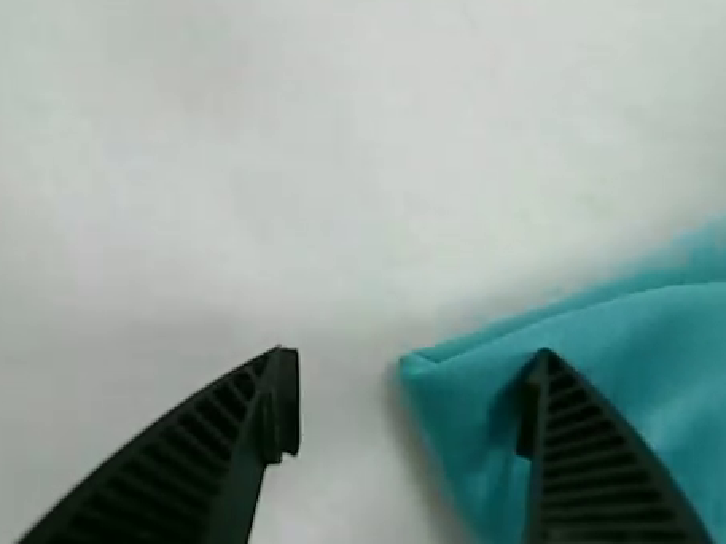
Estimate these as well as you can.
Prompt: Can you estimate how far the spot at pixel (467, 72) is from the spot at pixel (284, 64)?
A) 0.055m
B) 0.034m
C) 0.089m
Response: B)

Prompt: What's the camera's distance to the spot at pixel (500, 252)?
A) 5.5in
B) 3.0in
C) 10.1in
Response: A)

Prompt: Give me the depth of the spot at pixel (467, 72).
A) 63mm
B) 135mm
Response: B)

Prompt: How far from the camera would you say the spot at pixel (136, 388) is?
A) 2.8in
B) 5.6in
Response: B)

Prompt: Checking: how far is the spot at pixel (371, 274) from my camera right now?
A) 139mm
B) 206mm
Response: A)

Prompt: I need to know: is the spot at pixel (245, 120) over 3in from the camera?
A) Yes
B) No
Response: A)

